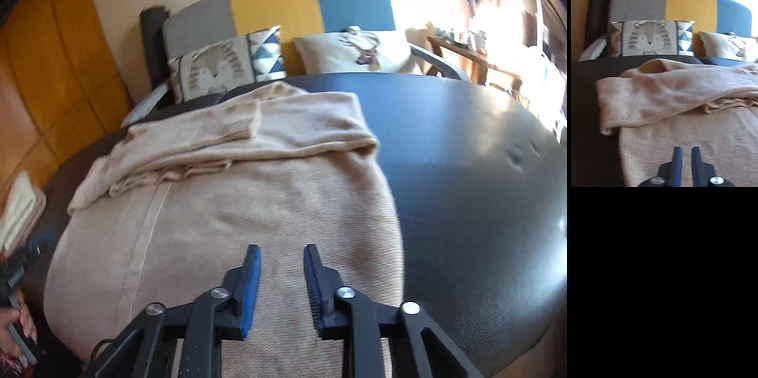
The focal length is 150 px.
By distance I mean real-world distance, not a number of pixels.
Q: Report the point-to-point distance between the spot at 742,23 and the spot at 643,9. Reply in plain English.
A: The estimated distance from the spot at 643,9 to the spot at 742,23 is 30.3 inches.
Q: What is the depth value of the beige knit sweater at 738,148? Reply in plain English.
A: Measured from the camera, the beige knit sweater at 738,148 is 6.4 inches away.
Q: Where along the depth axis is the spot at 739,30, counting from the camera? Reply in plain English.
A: Looking through the camera, the spot at 739,30 is about 40.2 inches away.
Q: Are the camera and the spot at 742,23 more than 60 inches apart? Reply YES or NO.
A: NO
